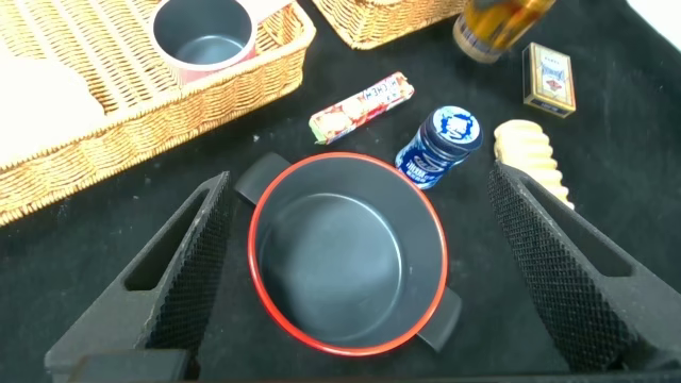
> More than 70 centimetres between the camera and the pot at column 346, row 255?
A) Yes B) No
B
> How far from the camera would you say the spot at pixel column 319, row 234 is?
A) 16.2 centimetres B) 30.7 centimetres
B
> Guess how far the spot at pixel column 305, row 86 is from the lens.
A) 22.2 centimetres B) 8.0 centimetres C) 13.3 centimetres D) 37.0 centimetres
D
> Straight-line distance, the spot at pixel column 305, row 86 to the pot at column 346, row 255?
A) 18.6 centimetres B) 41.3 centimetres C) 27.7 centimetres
A
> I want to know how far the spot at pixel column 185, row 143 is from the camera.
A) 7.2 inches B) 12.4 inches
B
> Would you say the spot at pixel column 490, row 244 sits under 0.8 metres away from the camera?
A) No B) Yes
B
